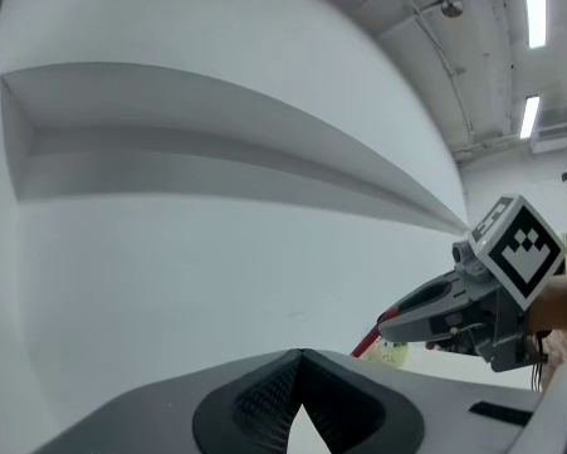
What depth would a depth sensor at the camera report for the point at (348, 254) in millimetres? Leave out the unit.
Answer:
605
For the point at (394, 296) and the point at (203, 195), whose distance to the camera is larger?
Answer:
point at (394, 296)
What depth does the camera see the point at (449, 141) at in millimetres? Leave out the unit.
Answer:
2617
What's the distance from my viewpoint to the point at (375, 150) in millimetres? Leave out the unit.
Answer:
510
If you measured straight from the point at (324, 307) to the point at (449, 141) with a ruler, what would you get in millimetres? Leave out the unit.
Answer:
3972
